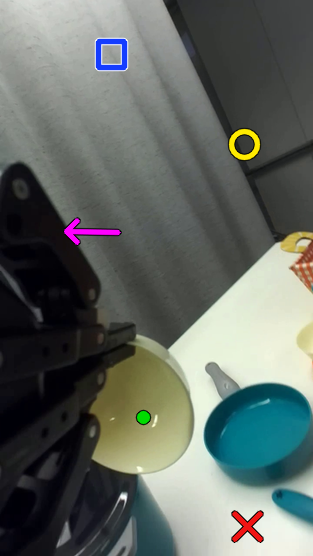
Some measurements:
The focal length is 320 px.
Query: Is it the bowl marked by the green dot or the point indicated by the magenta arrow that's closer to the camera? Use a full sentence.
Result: From the camera's viewpoint, the closer of the bowl marked by the green dot and the point indicated by the magenta arrow is the point indicated by the magenta arrow.
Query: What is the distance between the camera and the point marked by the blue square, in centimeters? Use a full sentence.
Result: The z-distance from the camera to the point marked by the blue square is 103.7 centimeters.
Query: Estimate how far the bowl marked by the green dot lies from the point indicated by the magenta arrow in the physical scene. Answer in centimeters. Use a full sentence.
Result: The point indicated by the magenta arrow and the bowl marked by the green dot sit about 12.2 centimeters from each other.
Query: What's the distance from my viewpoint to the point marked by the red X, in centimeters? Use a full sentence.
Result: The distance from the camera to the point marked by the red X is 26.2 centimeters.
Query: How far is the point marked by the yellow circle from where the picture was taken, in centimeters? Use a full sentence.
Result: In this image, the depth of the point marked by the yellow circle is roughly 219.6 centimeters.
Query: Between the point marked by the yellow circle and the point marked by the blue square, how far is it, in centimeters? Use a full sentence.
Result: Measured in 3D, the distance from the point marked by the blue square to the point marked by the yellow circle is 139.7 centimeters.
